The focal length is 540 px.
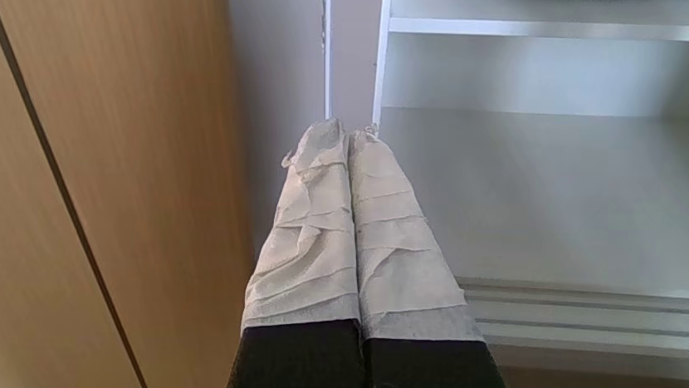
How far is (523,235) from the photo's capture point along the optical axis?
3.146 feet

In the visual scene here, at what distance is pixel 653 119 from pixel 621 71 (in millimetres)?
127

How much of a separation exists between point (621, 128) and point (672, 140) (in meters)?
0.09

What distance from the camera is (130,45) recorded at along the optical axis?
0.37 metres

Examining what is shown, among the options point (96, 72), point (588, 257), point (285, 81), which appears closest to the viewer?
point (96, 72)

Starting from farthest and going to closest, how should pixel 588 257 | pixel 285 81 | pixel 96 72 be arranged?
pixel 588 257 > pixel 285 81 > pixel 96 72

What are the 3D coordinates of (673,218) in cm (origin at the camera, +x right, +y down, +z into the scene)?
(57.2, 4.1, 100.5)

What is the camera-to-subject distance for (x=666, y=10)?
61.9cm

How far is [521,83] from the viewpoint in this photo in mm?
1138

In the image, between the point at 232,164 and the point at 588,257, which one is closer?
the point at 232,164

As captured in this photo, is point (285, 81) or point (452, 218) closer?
point (285, 81)

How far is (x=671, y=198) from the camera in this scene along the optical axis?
3.392 feet

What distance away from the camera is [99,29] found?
0.36 m

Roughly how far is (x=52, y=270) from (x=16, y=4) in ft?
1.02

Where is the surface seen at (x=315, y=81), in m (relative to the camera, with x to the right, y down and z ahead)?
(-0.030, -0.114, 0.540)

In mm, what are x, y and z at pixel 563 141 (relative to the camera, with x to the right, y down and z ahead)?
(434, -106, 1125)

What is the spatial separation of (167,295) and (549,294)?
0.60 meters

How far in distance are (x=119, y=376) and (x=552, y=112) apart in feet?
3.23

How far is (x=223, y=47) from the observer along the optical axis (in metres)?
0.38

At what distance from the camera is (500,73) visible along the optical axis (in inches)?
44.13

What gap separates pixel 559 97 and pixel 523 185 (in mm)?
261

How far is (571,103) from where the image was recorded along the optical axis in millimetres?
1191
